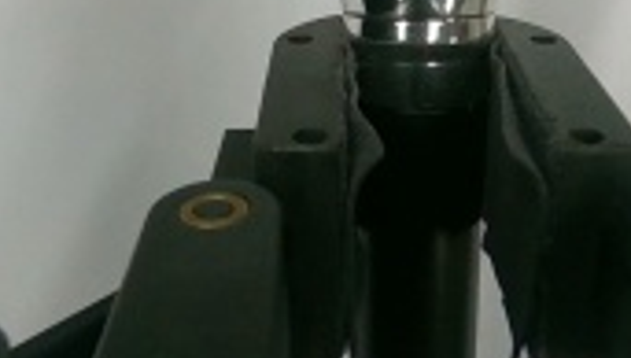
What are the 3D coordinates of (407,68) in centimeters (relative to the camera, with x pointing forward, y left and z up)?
(8.4, -1.0, 1.2)

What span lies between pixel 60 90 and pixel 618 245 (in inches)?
4.83

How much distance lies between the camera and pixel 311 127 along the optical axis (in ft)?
0.259

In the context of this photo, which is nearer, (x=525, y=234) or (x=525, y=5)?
(x=525, y=234)

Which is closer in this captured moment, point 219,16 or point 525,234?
point 525,234

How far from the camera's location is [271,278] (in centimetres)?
6.7

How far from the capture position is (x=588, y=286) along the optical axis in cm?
8.1

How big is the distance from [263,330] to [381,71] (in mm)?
35

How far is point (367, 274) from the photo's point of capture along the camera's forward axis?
9.4cm

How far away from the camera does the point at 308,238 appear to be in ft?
0.260

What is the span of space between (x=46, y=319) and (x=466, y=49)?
0.374ft

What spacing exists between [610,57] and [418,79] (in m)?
0.099

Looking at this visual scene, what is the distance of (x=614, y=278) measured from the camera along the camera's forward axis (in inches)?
3.15

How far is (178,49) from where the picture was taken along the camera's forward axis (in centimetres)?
16.7

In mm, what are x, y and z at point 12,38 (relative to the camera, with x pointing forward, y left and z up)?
(167, 62, 29)

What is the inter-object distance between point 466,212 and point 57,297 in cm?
10.2

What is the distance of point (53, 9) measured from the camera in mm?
167

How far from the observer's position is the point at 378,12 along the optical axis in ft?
0.271

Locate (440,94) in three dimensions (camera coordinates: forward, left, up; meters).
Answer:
(0.085, -0.014, 0.009)
